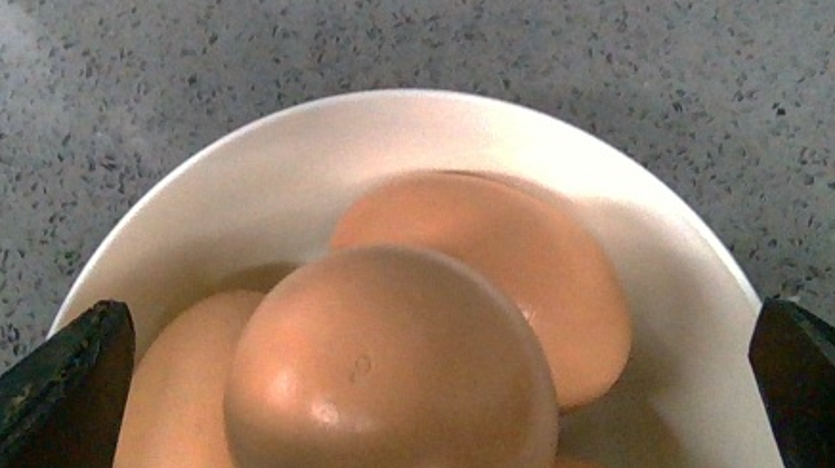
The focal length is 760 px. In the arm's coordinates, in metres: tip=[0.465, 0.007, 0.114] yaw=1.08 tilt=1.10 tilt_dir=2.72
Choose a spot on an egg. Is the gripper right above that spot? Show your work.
Egg: at (394, 409)
Spot straight below the gripper: (428, 323)
Error right in the picture ≈ -0.004 m
Error up in the picture ≈ -0.014 m
Picture right, in the arm's axes = (cos(yaw), sin(yaw)) = (cos(1.08), sin(1.08)) = (0.471, 0.882)
Picture up, in the arm's axes = (-sin(yaw), cos(yaw)) = (-0.882, 0.471)
Move = error right × picture right + error up × picture up = -0.004 × (0.471, 0.882) + (-0.014) × (-0.882, 0.471) = (0.010, -0.010) m
Goal = tip + move = (0.465, 0.007) + (0.010, -0.010) = (0.475, -0.003) m
Length of the move = √(0.010² + (-0.010)²) = 0.014 m
Lined up (within 0.02 m)? 0.014 < 0.02, so yes
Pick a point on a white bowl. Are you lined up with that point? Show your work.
White bowl: at (249, 209)
Spot straight below the gripper: (428, 323)
Error right in the picture ≈ -0.033 m
Error up in the picture ≈ 0.031 m
Picture right, in the arm's axes = (cos(yaw), sin(yaw)) = (cos(1.08), sin(1.08)) = (0.471, 0.882)
Picture up, in the arm's axes = (-sin(yaw), cos(yaw)) = (-0.882, 0.471)
Move = error right × picture right + error up × picture up = -0.033 × (0.471, 0.882) + 0.031 × (-0.882, 0.471) = (-0.043, -0.015) m
Goal = tip + move = (0.465, 0.007) + (-0.043, -0.015) = (0.422, -0.008) m
Length of the move = √((-0.043)² + (-0.015)²) = 0.046 m
Lined up (within 0.02 m)? 0.046 ≥ 0.02, so no
